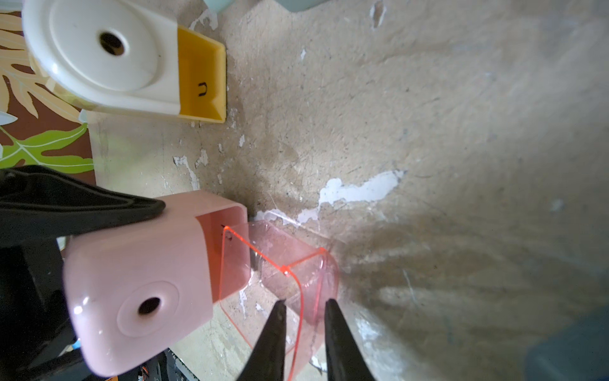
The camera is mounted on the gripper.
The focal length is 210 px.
- the pink pencil sharpener @ x=138, y=290 L-R distance from jaws: 6.6 cm to the left
- the pink pencil sharpener @ x=138, y=290 z-depth: 8.4 cm
